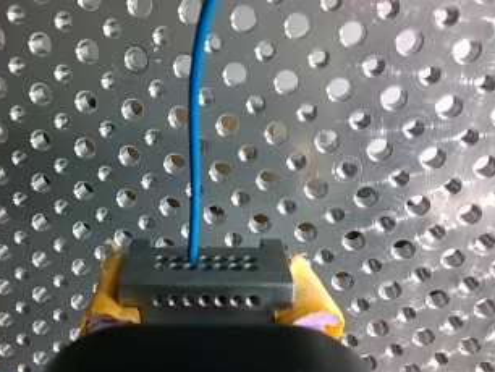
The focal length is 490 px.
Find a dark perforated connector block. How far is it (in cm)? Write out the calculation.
Position in the image: (230, 288)
Edge pixels: (120, 281), (291, 281)
Size in the image = 291 - 120 = 171 px
True size ≈ 4.1 cm
Distance from the camera = focal length · true size / size in the image = 490 · 4.1 / 171 = 11.7 cm
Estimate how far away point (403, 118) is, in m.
0.186
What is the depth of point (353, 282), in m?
0.215
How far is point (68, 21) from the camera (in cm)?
19.4
